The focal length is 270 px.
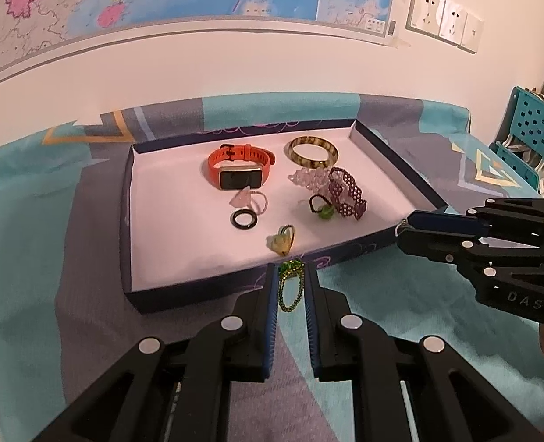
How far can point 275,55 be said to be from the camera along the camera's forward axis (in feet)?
1.067

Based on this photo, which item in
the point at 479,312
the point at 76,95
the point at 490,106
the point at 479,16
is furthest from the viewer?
the point at 490,106

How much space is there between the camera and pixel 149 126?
1.035 ft

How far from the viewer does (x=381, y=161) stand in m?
0.318

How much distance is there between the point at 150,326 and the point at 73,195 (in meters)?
0.186

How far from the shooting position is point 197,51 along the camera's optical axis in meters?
0.288

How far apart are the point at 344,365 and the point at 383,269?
0.563 ft

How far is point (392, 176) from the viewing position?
1.004 ft

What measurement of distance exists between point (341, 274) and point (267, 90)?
11.13 inches

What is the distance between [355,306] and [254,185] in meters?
0.148

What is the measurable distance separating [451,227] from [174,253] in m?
0.210

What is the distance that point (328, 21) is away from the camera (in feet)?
1.002

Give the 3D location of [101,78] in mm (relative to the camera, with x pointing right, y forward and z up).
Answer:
(-225, 262, 178)

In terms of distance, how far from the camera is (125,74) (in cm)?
27.2

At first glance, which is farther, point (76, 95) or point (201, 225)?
point (76, 95)

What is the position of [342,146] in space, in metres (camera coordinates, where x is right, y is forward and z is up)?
(0.095, 0.345, 0.099)

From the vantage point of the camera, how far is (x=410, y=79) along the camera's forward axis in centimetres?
41.4

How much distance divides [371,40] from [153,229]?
41.6 cm

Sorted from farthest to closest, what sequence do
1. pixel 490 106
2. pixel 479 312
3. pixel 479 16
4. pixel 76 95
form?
1. pixel 490 106
2. pixel 479 16
3. pixel 76 95
4. pixel 479 312

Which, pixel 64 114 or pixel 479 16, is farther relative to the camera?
pixel 479 16

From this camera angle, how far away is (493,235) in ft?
0.478

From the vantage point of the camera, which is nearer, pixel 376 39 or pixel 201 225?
pixel 201 225

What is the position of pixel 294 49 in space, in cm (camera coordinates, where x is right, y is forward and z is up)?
(2.9, 32.5, 24.2)
